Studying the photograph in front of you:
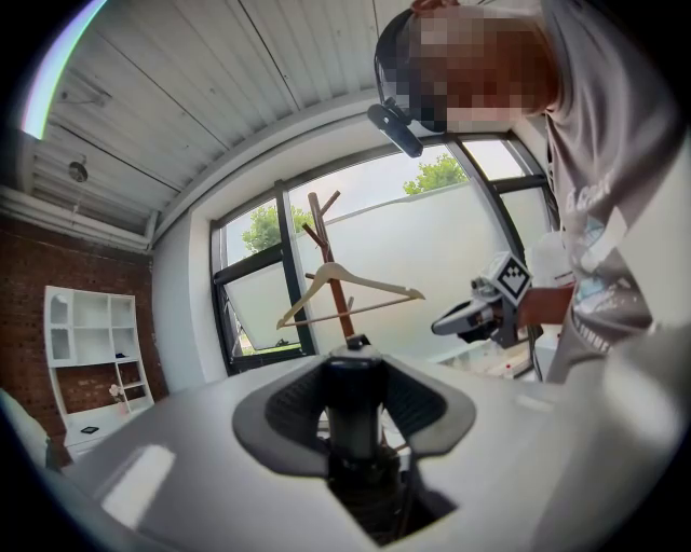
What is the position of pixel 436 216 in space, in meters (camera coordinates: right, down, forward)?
(0.684, -0.462, 1.133)

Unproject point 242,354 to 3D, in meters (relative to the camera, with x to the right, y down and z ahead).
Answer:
(-1.089, 0.810, 1.409)

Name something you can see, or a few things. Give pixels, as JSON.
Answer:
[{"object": "pale wooden hanger", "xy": [351, 286]}]

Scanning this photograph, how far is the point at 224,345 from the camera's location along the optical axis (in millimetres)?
1234

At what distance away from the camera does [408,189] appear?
1.23 meters

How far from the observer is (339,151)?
1.23 metres

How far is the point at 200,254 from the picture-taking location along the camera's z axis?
1273mm

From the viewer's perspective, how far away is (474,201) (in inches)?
42.73

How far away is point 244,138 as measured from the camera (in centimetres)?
104.0

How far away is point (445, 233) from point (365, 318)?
0.88 m

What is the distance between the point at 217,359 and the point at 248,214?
1498 mm

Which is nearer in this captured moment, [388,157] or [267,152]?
[267,152]

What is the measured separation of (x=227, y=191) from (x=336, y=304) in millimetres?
1602

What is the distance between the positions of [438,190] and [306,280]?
1316 millimetres

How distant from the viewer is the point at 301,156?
3.883 ft

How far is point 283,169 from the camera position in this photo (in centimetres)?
125.1

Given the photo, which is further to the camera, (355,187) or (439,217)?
(355,187)

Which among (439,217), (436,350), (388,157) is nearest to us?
(436,350)
